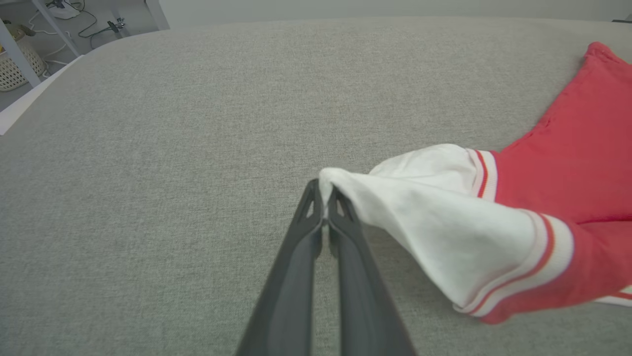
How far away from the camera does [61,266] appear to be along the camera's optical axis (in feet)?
0.48

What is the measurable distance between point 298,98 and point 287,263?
0.612ft

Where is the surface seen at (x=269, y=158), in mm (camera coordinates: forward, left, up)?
(188, 36, 8)

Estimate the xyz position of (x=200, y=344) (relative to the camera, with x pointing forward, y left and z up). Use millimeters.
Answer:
(126, 62, -95)

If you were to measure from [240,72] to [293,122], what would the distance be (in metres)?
0.10

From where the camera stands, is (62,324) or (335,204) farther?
(62,324)

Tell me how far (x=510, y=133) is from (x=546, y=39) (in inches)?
9.27

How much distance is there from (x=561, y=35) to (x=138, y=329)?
56.4cm

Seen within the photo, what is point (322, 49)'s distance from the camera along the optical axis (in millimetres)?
281

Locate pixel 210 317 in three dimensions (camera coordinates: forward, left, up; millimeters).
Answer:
(132, 59, -84)

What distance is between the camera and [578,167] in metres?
0.17

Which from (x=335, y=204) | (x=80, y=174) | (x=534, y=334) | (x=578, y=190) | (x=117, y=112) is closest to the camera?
(x=335, y=204)

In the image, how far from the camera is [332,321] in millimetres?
130

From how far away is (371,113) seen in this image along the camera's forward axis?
213 mm

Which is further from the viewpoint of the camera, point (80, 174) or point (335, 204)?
point (80, 174)

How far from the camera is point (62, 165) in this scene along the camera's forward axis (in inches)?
7.57

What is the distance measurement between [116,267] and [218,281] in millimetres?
67

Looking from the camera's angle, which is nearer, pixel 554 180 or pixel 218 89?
pixel 554 180

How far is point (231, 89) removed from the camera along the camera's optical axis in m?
0.24

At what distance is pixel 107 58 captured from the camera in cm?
30.7

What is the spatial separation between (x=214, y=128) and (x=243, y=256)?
4.55 inches

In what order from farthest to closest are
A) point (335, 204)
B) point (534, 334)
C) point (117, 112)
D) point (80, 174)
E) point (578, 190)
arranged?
point (117, 112)
point (80, 174)
point (578, 190)
point (534, 334)
point (335, 204)

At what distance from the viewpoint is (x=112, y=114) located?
0.23 meters
